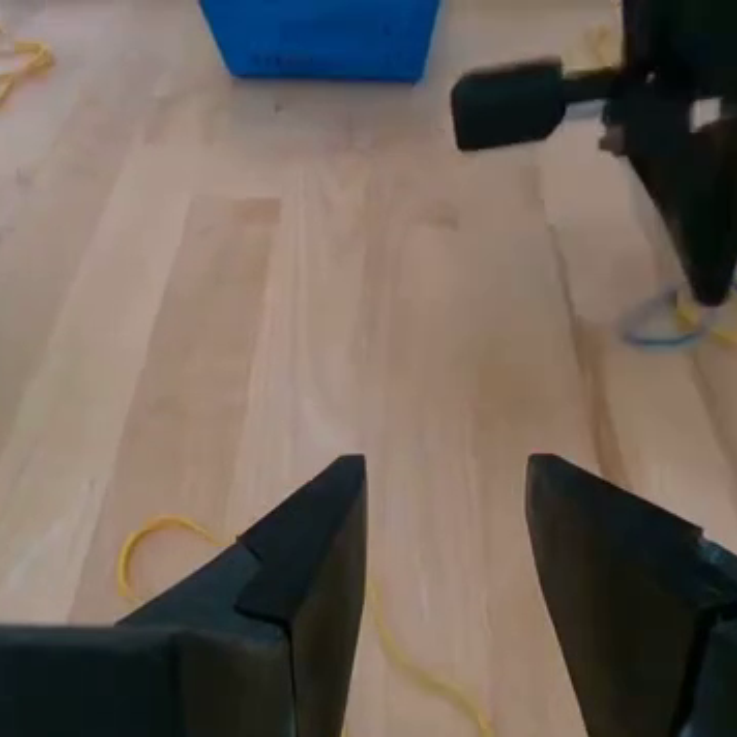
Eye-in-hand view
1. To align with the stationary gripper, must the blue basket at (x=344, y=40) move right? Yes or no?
Yes.
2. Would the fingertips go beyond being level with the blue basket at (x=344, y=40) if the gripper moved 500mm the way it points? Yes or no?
Yes.
